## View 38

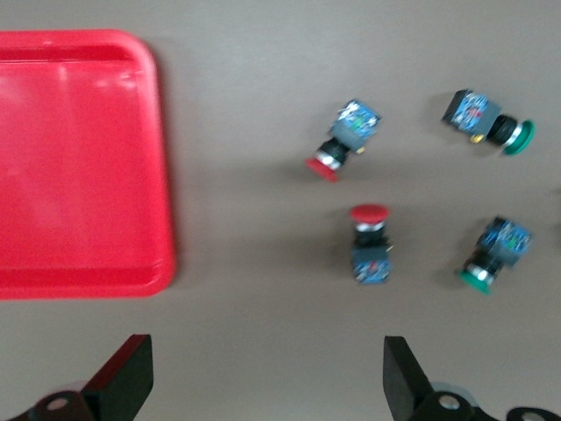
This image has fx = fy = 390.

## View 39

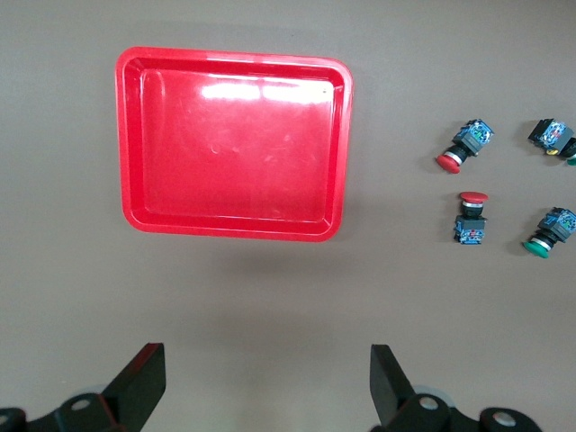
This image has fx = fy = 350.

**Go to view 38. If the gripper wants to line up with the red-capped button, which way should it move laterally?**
Right

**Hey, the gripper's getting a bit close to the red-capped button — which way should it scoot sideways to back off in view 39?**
Left

